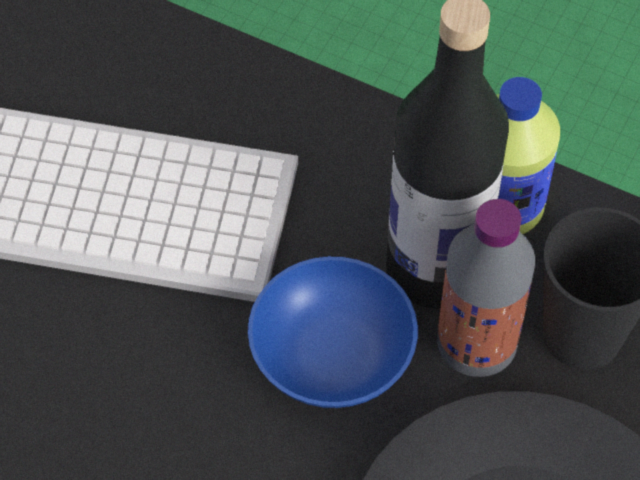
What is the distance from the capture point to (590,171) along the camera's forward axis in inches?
84.88

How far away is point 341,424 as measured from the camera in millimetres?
1207

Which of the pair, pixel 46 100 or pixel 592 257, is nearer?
pixel 592 257

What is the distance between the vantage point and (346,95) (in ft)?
4.465

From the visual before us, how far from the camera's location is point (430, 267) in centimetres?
120.7

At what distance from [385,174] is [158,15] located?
0.811 ft

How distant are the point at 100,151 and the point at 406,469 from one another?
356 mm

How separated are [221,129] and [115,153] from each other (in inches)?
3.51

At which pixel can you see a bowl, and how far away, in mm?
(332, 331), 1242 mm

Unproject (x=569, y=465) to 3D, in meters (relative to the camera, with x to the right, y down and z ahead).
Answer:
(0.177, 0.160, 1.183)

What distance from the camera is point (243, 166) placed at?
1.304m

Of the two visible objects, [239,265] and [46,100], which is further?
[46,100]

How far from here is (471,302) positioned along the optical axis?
1.139 metres

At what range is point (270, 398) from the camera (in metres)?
1.218

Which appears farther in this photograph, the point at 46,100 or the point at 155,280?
the point at 46,100

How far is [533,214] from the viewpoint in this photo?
1275 millimetres

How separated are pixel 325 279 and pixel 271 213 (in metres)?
0.075

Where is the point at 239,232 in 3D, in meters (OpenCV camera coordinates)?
(-0.061, -0.006, 1.272)
